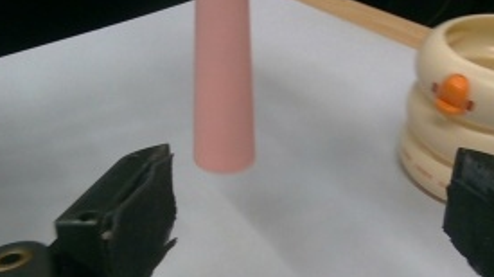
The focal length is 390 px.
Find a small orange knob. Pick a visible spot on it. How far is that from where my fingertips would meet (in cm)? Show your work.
Where the fingertips would meet: at (301, 180), depth: about 11.2 cm
Small orange knob: at (451, 92), depth: about 21.0 cm
Ahead = object depth - fingertip depth = 21.0 - 11.2 = 9.8 cm
Right of the fingertips: about 8.9 cm
Down from the fingertips: about -4.0 cm
Distance = sqrt(ahead^2 + right^2 + down^2) = sqrt(9.8^2 + 8.9^2 + (-4.0)^2) = 13.8 cm
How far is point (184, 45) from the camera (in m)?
0.457
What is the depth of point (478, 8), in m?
1.557
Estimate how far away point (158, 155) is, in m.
0.088
